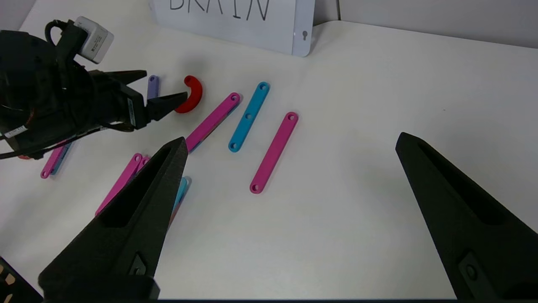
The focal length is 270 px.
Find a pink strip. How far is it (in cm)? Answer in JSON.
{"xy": [290, 120], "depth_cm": 39.6}
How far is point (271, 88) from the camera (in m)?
0.429
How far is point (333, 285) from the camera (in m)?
0.328
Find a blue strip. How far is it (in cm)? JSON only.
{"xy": [262, 89], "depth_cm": 42.9}
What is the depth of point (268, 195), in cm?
38.4
